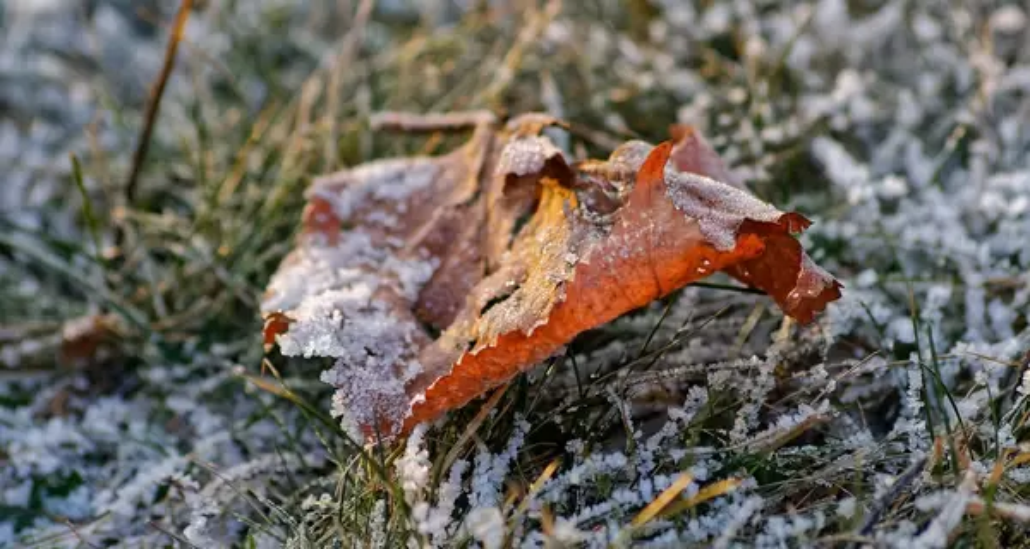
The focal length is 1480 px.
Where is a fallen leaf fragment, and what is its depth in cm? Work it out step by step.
Position in the image: (510, 259)
Edges: (263, 311), (804, 218)
Span in pixels = √((804 - 263)² + (311 - 218)²) = 549 px
Actual span ≈ 7.5 cm
Depth = focal length · actual span / span in pixels = 1480 · 7.5 / 549 = 20.2 cm
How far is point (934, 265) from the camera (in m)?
0.24
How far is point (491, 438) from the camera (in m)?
0.20
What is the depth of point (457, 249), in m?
0.22
